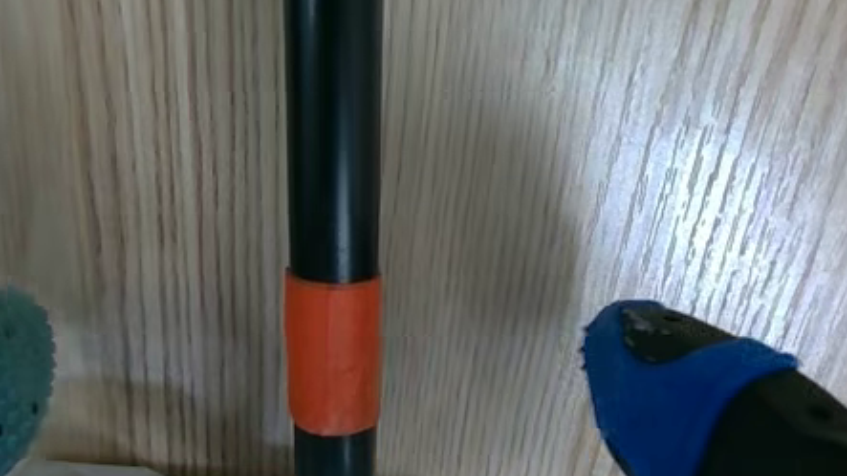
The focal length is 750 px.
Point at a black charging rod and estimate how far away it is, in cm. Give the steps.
Position in the image: (333, 77)
Edges: (285, 305), (379, 305)
Apparent size = 379 - 285 = 94 px
Physical size ~ 1.2 cm
Depth = focal length * physical size / apparent size = 750 * 1.2 / 94 = 9.6 cm
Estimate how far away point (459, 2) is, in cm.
10.7
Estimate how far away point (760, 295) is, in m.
0.127
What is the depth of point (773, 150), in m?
0.116
